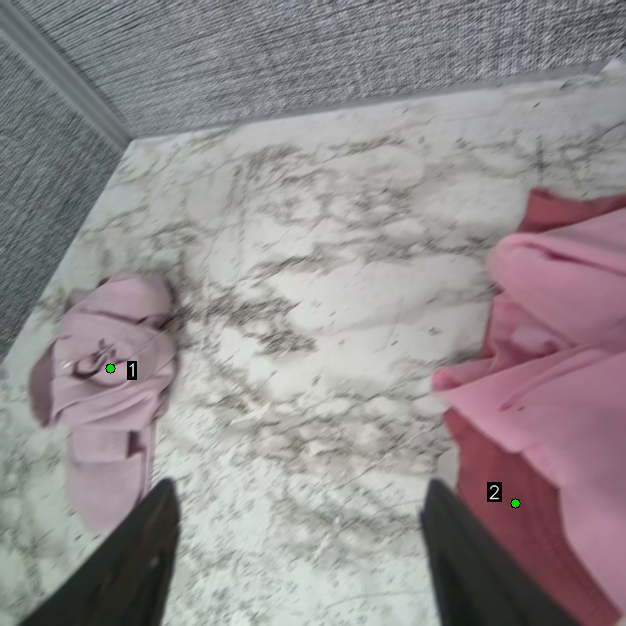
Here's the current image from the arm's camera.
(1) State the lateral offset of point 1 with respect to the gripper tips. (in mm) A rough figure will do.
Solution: 208 mm left
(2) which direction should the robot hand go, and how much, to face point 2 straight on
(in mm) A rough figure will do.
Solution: 133 mm right, 114 mm down
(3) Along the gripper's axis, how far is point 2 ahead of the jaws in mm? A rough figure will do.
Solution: 77 mm
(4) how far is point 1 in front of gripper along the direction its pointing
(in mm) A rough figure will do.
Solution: 254 mm
